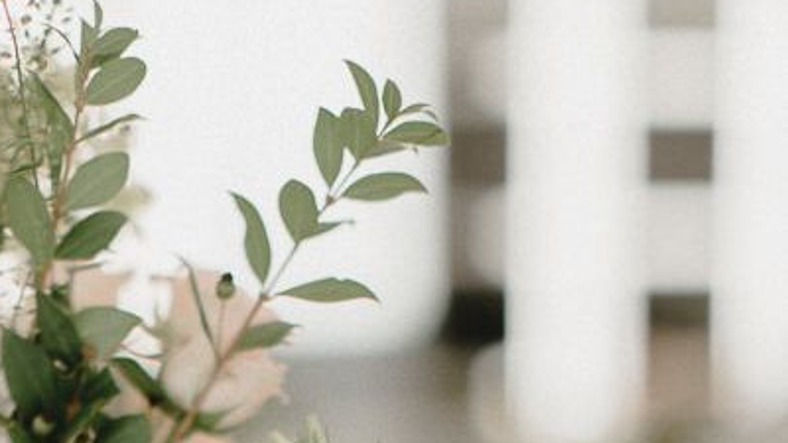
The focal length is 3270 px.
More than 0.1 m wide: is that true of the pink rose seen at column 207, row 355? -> no
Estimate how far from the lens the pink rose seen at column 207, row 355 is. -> 1.176 m
